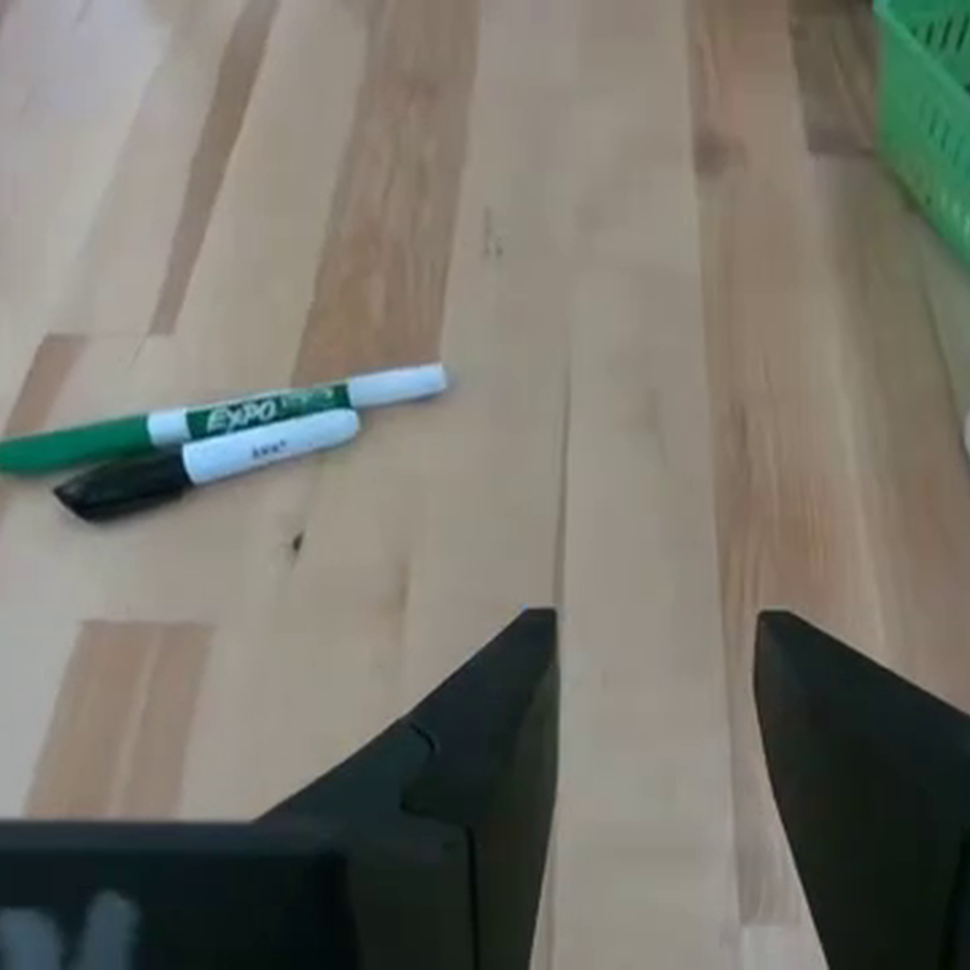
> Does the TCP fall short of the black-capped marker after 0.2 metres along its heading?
No
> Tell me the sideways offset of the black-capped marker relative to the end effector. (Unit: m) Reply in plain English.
0.12 metres to the left or so.
